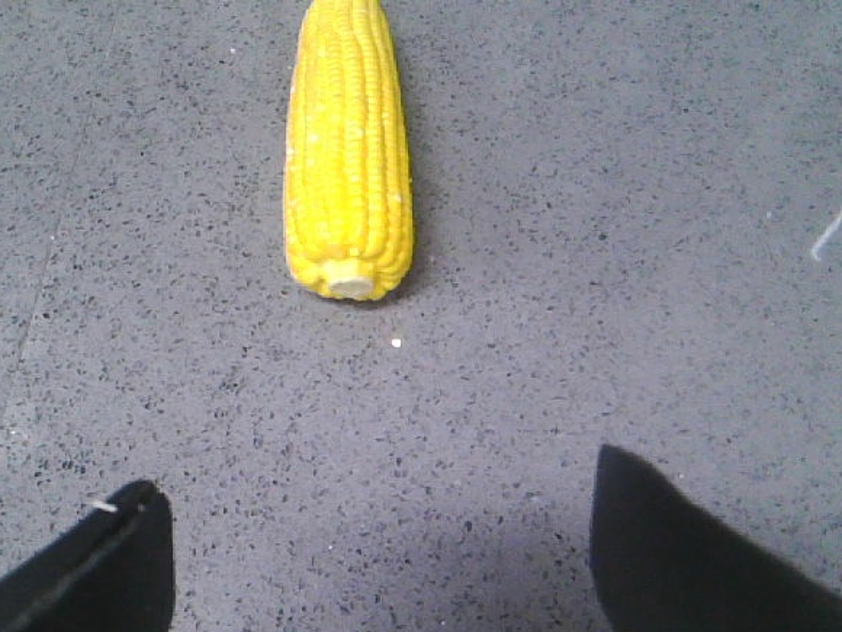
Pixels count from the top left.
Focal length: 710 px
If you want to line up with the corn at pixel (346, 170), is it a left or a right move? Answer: Left
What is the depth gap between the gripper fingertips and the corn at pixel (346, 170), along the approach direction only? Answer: 17.8 cm
